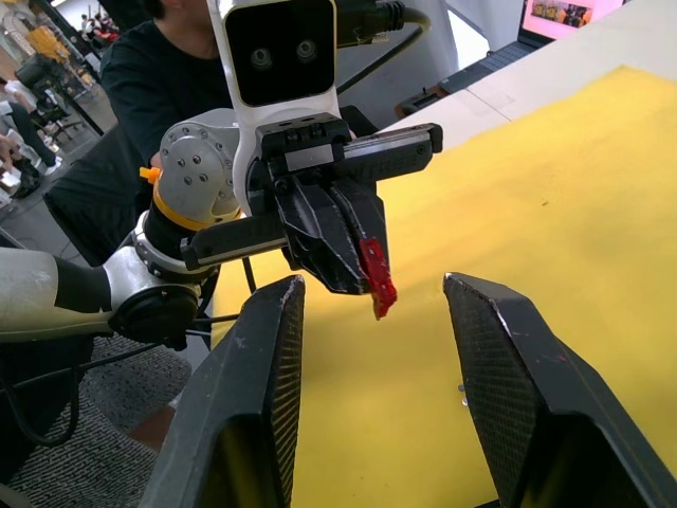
lens-to-spot at (547, 385) distance ... 6 cm
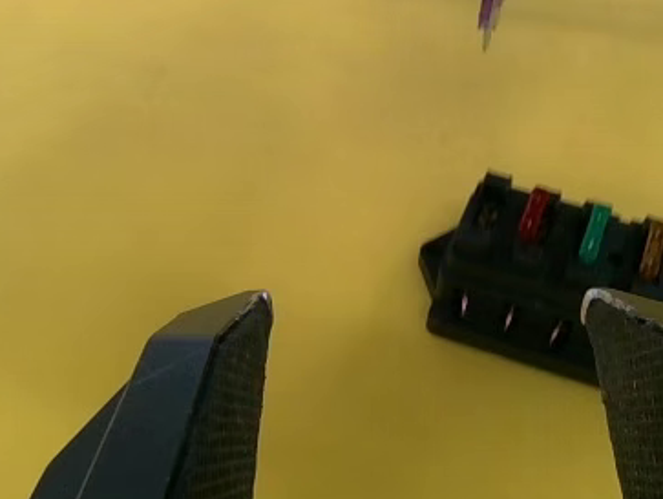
lens-to-spot at (662, 249) distance ... 18 cm
